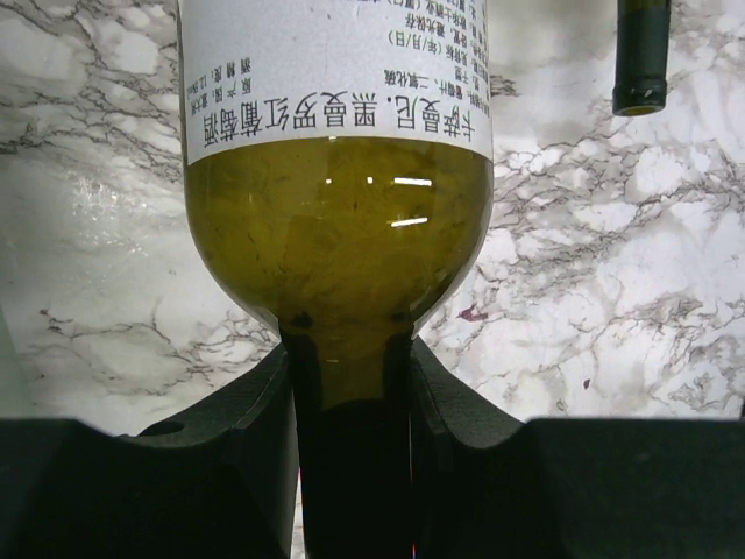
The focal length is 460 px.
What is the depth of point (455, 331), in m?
0.345
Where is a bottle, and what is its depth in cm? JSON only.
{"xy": [338, 125], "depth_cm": 7.9}
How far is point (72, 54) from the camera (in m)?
0.230
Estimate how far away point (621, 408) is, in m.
0.433
